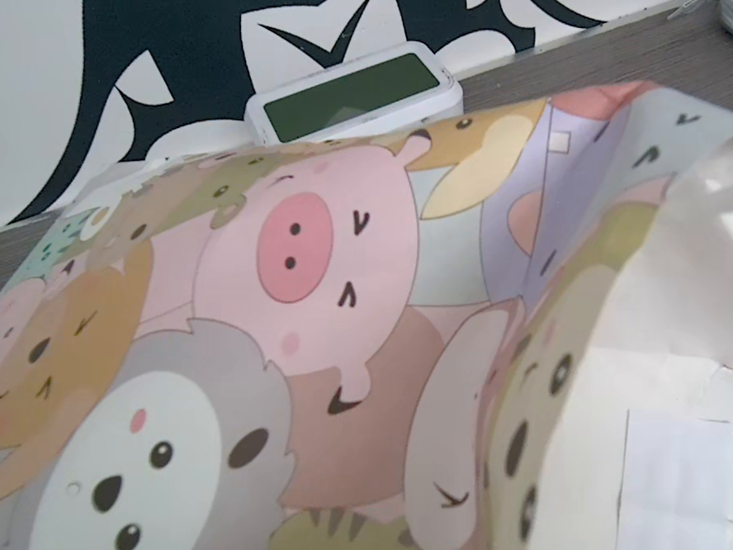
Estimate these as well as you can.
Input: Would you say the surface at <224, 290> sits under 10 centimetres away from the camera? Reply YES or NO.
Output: NO
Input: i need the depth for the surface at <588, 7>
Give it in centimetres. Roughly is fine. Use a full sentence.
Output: The camera sees the surface at <588, 7> at a depth of 48 centimetres.
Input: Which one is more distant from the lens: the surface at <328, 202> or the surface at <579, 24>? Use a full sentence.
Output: Comparing the surface at <579, 24> and the surface at <328, 202>, the more distant object is the surface at <579, 24>.
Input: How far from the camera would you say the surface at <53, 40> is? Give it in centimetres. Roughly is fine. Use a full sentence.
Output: Relative to the camera, the surface at <53, 40> sits at a depth of 39 centimetres.
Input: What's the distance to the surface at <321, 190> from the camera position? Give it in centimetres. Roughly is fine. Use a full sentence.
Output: Measured from the camera, the surface at <321, 190> is 17 centimetres away.
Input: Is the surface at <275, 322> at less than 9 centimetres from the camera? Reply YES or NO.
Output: NO
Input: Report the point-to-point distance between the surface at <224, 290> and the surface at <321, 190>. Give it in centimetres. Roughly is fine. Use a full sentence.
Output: The segment joining the surface at <224, 290> and the surface at <321, 190> has a length of 4 centimetres.
